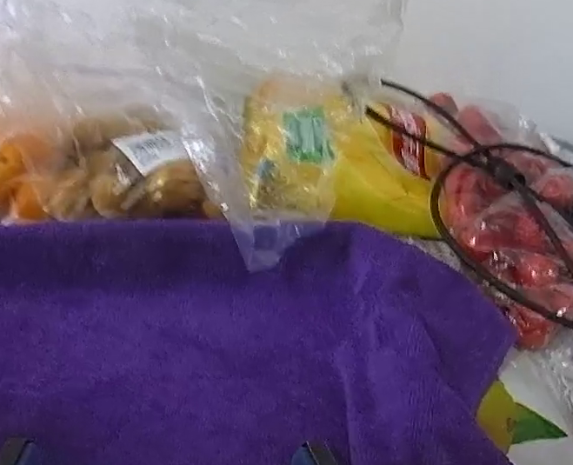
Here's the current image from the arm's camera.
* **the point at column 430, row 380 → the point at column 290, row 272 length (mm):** 85
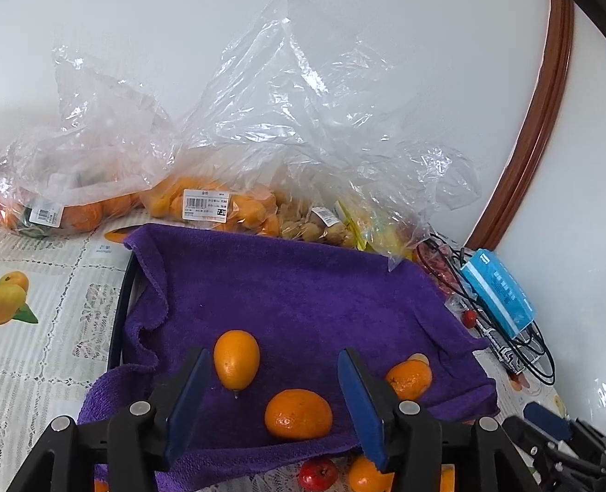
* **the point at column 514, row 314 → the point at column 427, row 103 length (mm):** 387
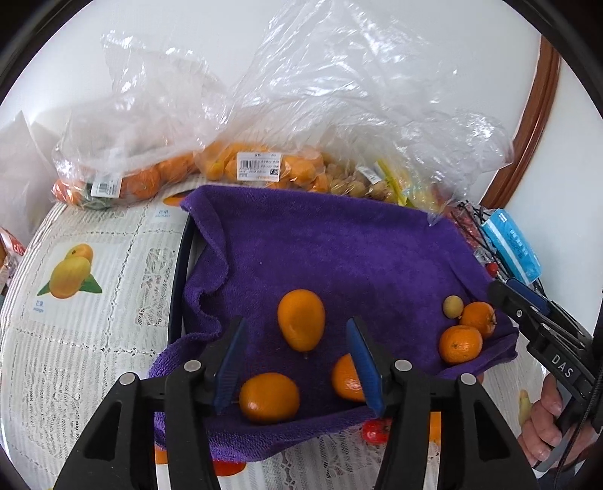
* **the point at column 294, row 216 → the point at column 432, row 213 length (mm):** 184
